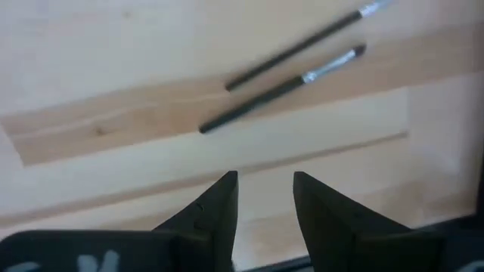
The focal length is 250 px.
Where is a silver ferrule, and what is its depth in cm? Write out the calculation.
Pixel: (313, 75)
Opposite edges: (303, 80), (355, 53)
Span in pixels = √((355 - 303)² + (80 - 53)²) = 59 px
Actual span ≈ 4.2 cm
Depth = focal length × actual span / span in pixels = 250 × 4.2 / 59 = 17.8 cm
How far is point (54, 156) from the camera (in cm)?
17.3
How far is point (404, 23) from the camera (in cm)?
17.2
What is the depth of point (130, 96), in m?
0.166
